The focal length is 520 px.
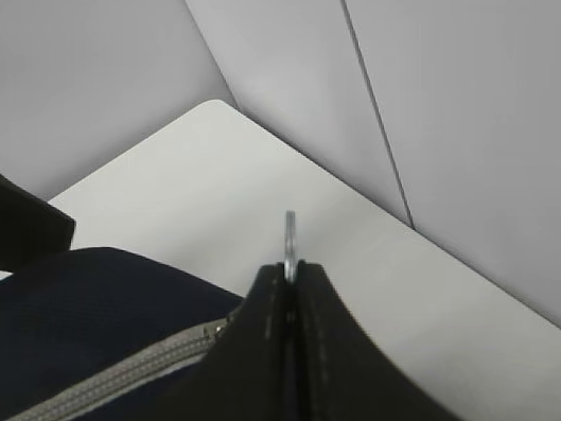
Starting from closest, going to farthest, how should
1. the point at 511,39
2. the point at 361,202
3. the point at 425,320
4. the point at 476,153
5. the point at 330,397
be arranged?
the point at 330,397 → the point at 511,39 → the point at 476,153 → the point at 425,320 → the point at 361,202

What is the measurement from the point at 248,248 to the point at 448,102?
0.25 meters

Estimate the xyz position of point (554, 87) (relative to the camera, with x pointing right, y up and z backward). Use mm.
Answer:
(105, 47, -196)

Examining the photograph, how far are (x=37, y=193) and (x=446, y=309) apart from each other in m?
0.59

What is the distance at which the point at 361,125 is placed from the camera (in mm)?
385

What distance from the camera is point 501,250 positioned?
31.0cm

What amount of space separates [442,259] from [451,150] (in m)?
0.11

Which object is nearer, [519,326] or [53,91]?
[519,326]

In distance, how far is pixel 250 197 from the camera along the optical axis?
52.4 cm

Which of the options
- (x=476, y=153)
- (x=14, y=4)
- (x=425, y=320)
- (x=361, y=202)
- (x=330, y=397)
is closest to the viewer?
(x=330, y=397)

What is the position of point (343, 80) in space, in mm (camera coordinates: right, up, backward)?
(45, 93, -366)

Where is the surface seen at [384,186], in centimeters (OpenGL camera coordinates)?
(8.4, 2.0, -41.6)

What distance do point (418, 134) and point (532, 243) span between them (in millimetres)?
90

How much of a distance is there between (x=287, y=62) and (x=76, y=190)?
39.7 cm

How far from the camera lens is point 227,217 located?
515 mm

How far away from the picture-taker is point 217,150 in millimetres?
627

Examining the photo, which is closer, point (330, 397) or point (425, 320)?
point (330, 397)

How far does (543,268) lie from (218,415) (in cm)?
26.3

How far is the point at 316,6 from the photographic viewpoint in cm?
33.4

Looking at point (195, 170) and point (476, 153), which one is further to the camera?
point (195, 170)

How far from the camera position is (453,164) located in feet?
0.98

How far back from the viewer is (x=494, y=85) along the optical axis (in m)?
0.23

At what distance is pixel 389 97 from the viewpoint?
31.7 cm
